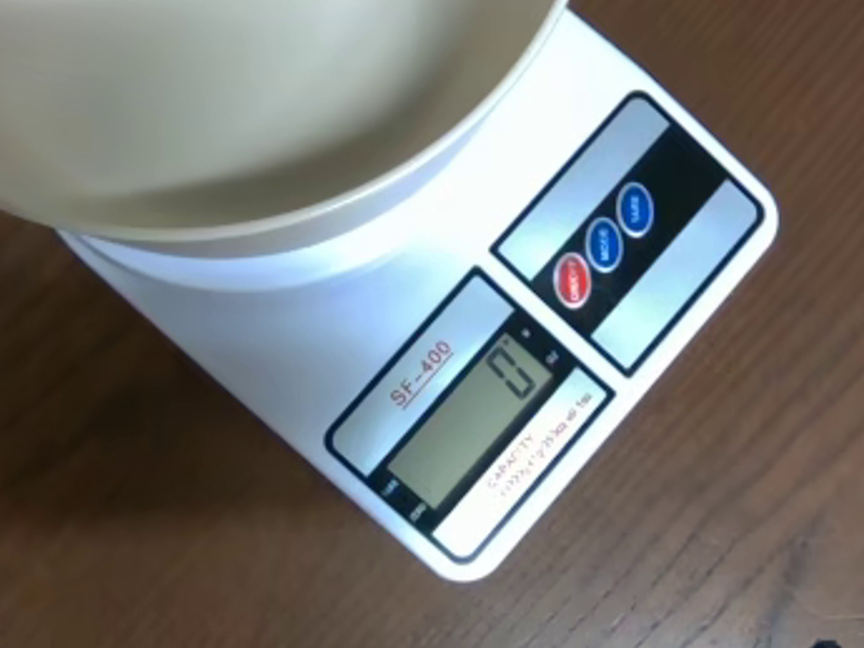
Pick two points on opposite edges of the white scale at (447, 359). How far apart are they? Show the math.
True span ≈ 15.1 cm
Edges: (264, 418), (600, 37)
Span in the image = sqrt((600 - 264)^2 + (418 - 37)^2) = 508 px
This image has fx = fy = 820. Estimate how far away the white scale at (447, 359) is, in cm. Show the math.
Distance = focal length * true span / span in the image = 820 * 15.1 / 508 = 24.4 cm
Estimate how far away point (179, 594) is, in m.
0.245
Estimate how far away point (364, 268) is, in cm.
23.4
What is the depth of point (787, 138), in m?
0.263
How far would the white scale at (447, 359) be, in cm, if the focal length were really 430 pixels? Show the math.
Distance = focal length * true span / span in the image = 430 * 15.1 / 508 = 12.8 cm
